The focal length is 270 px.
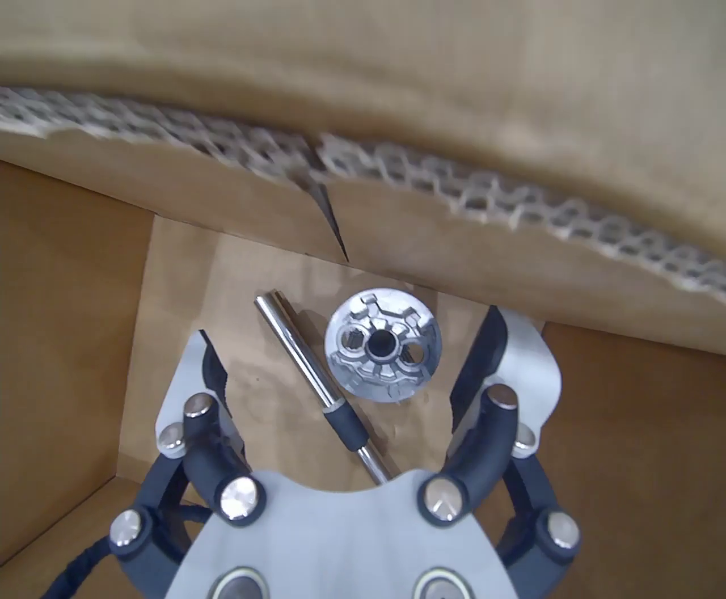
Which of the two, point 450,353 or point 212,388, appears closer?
point 212,388

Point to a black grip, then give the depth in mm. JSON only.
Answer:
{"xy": [347, 427], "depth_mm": 186}

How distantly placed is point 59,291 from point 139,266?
0.058m

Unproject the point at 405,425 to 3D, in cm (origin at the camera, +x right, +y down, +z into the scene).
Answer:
(3.7, 9.1, 20.2)

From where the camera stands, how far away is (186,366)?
0.310ft

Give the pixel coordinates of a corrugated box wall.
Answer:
[397, 170]

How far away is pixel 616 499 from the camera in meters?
0.113

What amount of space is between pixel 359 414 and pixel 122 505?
0.628 ft

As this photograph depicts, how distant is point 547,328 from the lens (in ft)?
0.611

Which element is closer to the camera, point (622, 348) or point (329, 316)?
point (622, 348)

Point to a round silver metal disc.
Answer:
(383, 352)

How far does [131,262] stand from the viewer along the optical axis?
18.3 centimetres

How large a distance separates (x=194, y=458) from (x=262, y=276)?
0.463 ft

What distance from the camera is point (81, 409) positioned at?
170 mm

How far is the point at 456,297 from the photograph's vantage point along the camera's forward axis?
0.189 m

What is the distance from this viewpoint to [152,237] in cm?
19.5

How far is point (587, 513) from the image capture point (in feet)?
0.406

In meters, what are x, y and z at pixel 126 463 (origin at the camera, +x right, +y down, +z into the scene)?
(-0.187, 0.130, 0.215)

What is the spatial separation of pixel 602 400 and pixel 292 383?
0.187 metres

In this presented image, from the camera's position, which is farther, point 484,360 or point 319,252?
point 319,252
